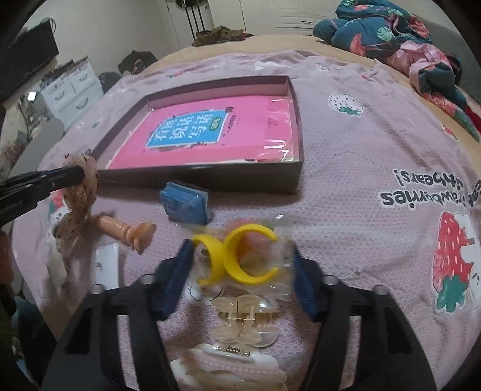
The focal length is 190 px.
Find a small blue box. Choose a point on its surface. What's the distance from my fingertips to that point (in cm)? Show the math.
Where the fingertips would meet: pixel (240, 248), depth ≈ 12.9 cm
Small blue box: pixel (185, 204), depth ≈ 14.9 cm
Ahead = object depth - fingertip depth = 14.9 - 12.9 = 2.0 cm
Right of the fingertips ≈ -4.6 cm
Down from the fingertips ≈ -3.0 cm
Straight-line distance = √(ahead² + right² + down²) = √(2.0² + (-4.6)² + (-3.0)²) = 5.8 cm
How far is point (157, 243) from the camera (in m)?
0.159
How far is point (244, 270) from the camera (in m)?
0.109
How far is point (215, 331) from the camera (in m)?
0.092
